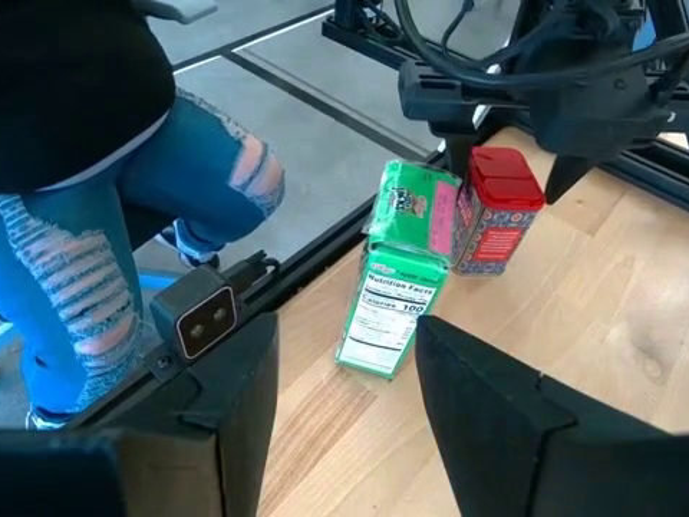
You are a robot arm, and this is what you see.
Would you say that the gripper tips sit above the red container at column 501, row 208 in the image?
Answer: No
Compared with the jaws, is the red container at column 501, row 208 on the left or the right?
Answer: Right
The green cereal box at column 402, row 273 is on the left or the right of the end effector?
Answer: Right
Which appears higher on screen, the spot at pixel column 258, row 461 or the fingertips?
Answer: The fingertips
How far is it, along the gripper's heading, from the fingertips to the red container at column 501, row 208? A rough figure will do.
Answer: 22 cm
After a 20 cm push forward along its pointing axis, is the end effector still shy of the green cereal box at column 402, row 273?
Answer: No
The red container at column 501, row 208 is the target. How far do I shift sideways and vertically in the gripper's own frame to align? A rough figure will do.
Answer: Right 12 cm; down 3 cm
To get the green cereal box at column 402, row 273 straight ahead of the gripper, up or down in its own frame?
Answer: Down
